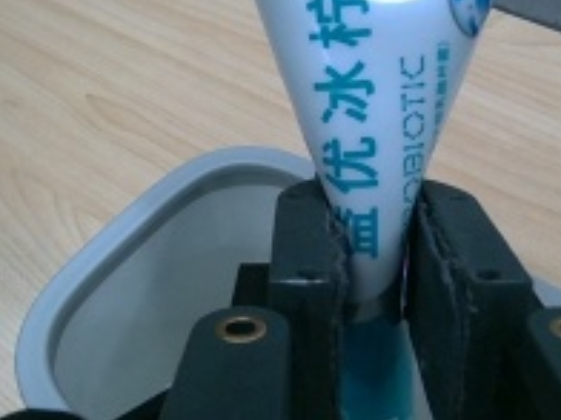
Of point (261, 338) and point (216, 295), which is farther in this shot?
point (216, 295)

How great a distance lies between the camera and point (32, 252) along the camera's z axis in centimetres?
26.3

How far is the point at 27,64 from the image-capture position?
333 millimetres

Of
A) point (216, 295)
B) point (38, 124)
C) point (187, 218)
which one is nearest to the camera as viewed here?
point (187, 218)

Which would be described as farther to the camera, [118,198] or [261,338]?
[118,198]

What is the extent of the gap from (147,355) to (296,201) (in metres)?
0.09

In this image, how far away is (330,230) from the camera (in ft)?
0.29

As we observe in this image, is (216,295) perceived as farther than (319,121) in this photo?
Yes

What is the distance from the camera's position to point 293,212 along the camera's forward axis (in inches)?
3.59

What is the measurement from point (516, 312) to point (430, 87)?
30 millimetres

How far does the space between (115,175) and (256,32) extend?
0.12 m

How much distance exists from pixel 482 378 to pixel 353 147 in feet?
0.11

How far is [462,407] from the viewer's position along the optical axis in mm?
78

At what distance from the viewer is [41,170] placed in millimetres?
289

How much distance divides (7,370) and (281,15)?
8.01 inches

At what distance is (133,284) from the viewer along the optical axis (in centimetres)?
14.4

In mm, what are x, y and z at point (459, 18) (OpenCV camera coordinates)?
(22, -24, 75)

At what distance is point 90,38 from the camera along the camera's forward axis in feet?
1.13

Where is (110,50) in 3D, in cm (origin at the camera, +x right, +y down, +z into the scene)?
(-9.1, -8.6, 33.7)

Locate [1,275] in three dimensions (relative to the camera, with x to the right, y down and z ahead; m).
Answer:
(-0.112, 0.026, 0.257)

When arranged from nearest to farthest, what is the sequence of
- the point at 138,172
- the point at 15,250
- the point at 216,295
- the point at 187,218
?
the point at 187,218, the point at 216,295, the point at 15,250, the point at 138,172

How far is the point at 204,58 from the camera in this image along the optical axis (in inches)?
13.01
